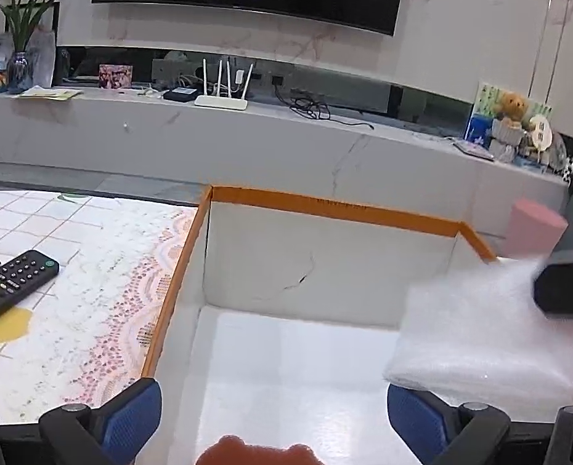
The 3D distance between point [355, 5] and point [294, 94] comes to 0.5 metres.
A string stretched from point [233, 107] to point [326, 416] would measure 1.5 metres.
The distance between the lens and point [517, 31] is 1.7 metres.
From the viewpoint of this photo, point [233, 107] is 1.7 metres away.
